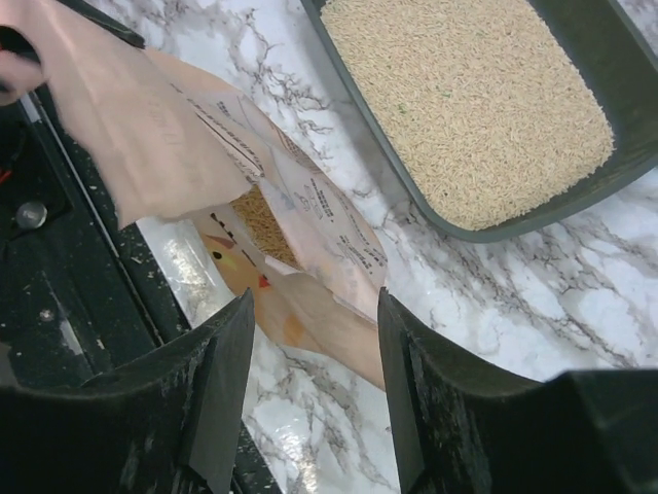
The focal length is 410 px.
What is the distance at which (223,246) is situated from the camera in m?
0.262

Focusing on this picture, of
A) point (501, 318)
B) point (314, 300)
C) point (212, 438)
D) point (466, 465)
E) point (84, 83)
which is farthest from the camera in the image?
point (501, 318)

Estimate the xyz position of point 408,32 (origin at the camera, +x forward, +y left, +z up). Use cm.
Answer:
(42.7, -8.2, 23.1)

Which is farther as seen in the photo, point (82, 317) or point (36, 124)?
point (36, 124)

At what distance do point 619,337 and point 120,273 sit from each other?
1.555 feet

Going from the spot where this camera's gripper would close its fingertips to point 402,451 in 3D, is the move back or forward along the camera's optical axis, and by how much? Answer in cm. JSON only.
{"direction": "back", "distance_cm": 4.7}

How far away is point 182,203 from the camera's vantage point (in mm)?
146

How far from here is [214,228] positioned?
9.73 inches

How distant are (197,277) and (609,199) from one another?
408 mm

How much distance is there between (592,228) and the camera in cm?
38.7

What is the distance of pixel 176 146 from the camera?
0.153 metres

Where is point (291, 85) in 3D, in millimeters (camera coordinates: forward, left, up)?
(425, 43, 172)

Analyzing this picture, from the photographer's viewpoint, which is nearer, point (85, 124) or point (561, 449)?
point (561, 449)

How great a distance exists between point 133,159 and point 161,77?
6.0 centimetres

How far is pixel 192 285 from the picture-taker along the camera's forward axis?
1.263ft

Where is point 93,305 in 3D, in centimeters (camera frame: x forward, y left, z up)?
(38.3, 22.9, -5.4)

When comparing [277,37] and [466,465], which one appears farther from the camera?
[277,37]

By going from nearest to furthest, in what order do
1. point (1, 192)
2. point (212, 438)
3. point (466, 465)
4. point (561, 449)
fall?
point (561, 449) → point (466, 465) → point (212, 438) → point (1, 192)

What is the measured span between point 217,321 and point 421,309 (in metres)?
0.287

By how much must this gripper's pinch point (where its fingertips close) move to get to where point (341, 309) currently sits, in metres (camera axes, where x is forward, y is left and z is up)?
(0.066, -0.011, -0.012)

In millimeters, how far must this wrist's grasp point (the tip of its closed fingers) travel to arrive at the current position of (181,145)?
79

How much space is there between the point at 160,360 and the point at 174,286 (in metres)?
0.319

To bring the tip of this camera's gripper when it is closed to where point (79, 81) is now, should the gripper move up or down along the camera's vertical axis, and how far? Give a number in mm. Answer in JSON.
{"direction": "up", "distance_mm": 76}

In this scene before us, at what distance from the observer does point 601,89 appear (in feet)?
1.313

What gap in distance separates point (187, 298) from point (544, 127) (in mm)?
389

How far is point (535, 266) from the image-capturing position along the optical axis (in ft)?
1.250

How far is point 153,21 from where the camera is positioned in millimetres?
445
